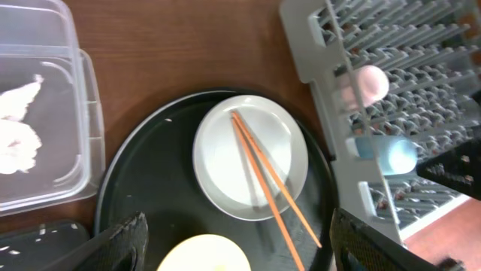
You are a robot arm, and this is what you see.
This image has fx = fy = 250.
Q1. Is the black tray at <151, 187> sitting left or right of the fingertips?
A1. left

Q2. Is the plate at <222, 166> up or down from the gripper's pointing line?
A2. down

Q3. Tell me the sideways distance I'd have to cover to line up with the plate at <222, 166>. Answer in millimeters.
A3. 27 millimeters left

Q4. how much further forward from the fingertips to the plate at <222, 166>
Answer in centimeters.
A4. 23.5 centimeters

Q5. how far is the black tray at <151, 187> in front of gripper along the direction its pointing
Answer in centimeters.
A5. 19.0 centimeters

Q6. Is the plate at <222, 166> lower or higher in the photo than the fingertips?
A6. higher

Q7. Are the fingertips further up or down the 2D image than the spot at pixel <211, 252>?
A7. up

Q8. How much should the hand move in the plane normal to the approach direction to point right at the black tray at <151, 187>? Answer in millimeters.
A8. 119 millimeters left; 131 millimeters down

